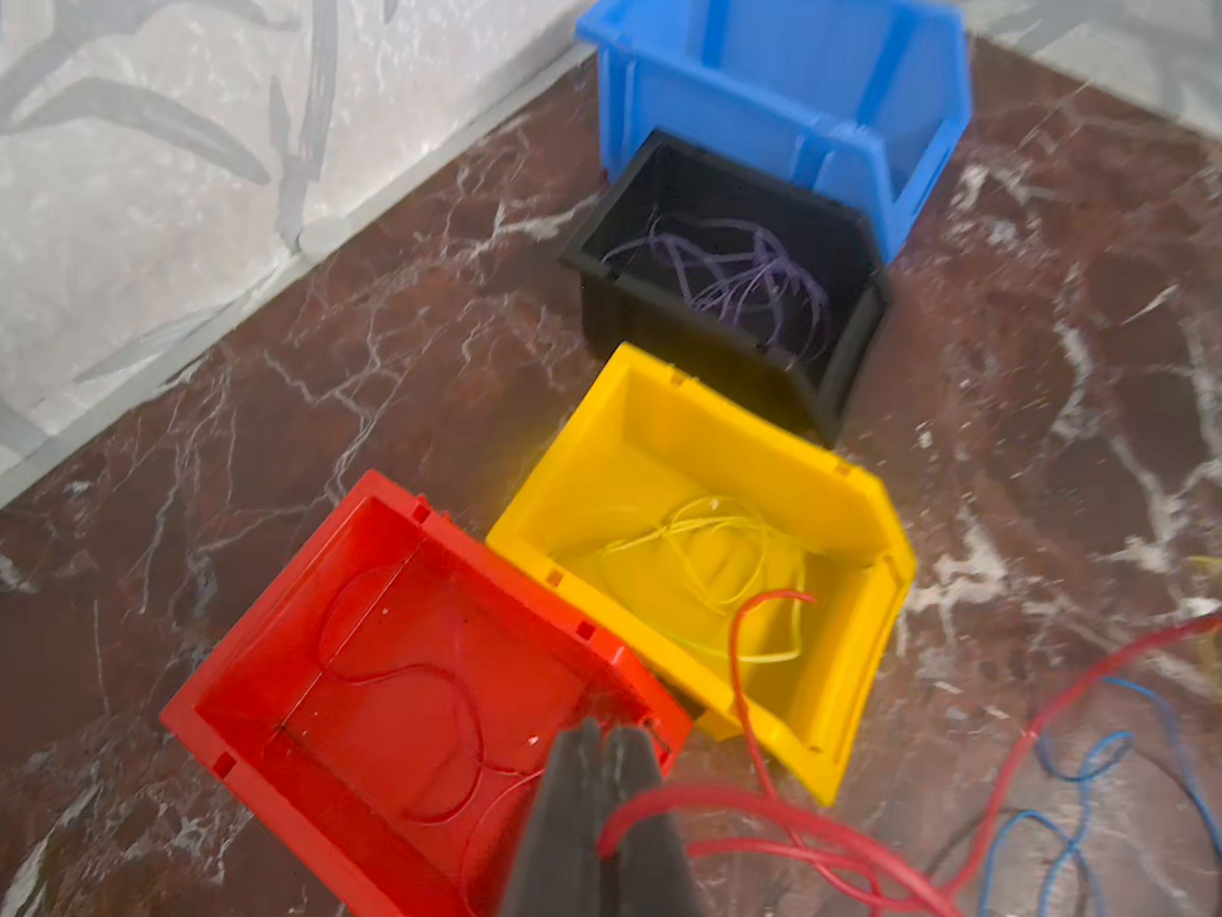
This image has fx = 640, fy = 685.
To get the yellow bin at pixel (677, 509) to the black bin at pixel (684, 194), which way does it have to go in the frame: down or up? Up
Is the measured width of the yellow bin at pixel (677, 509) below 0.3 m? Yes
